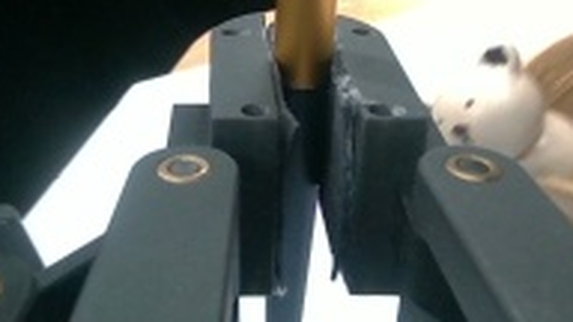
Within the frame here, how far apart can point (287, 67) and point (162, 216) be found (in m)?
0.04

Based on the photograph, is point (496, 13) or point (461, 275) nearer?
point (461, 275)

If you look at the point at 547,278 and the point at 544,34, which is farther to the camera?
the point at 544,34

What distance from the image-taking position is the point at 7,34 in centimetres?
119.4

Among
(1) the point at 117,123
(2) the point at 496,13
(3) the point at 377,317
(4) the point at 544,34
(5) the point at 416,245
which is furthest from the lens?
(1) the point at 117,123

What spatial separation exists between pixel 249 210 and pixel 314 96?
0.070 feet

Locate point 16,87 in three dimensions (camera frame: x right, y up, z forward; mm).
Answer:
(-516, 139, 1207)

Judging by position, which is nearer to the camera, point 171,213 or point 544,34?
point 171,213

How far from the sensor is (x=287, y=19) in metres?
0.10

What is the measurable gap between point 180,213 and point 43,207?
0.51 metres

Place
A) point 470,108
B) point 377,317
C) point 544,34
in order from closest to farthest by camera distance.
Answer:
point 470,108 < point 377,317 < point 544,34

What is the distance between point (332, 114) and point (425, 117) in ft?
0.06

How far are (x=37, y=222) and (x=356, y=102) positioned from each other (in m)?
0.49

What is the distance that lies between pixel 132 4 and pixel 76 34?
0.16 metres

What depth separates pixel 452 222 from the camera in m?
0.07

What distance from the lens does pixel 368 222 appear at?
8.6cm

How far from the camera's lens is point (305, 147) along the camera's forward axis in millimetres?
101

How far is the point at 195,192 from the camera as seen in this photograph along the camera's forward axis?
0.07m

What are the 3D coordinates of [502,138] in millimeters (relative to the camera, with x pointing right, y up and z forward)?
(50, 5, 154)

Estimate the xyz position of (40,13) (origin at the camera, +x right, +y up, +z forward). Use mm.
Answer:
(-489, 292, 1241)

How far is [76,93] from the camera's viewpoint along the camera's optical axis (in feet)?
4.25

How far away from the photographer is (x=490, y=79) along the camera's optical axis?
154 millimetres

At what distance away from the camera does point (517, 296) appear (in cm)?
5.7
